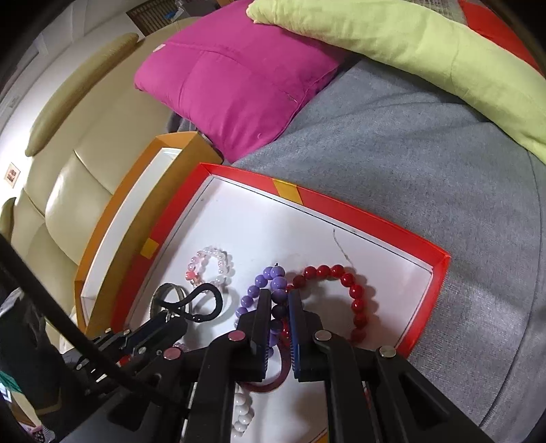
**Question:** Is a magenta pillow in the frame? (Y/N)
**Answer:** Y

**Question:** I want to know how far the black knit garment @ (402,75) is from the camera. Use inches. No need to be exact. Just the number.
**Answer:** no black knit garment in view

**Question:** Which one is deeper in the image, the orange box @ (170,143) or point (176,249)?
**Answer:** orange box @ (170,143)

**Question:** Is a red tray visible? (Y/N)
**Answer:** Y

